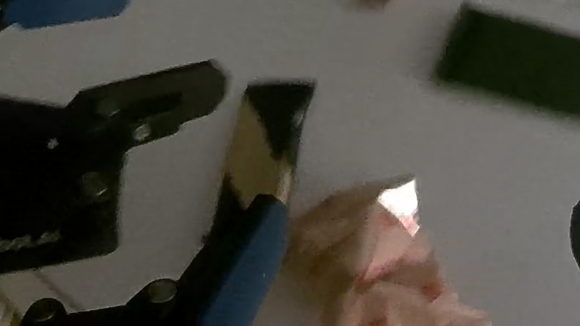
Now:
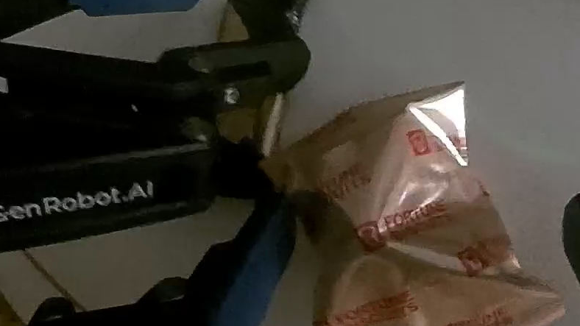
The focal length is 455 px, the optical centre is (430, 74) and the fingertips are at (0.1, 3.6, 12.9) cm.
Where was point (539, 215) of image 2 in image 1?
[469, 268]
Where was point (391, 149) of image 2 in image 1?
[370, 223]
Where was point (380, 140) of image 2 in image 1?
[363, 217]
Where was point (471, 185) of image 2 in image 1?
[423, 246]
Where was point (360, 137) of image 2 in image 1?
[350, 215]
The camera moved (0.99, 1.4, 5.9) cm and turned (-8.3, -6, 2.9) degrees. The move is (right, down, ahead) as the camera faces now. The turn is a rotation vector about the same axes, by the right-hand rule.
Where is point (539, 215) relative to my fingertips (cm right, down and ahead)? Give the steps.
In image 1: (469, 268)
Lens distortion: too large to triangulate
Depth by eye ≈ 12.9 cm
Right of the camera ≈ 3.3 cm
Down from the camera ≈ 4.3 cm
Offset = (right, down, depth) - fingertips = (3.3, 4.3, 12.9) - (0.1, 3.6, 12.9) = (3.2, 0.7, 0.0) cm
Between the fingers? maybe
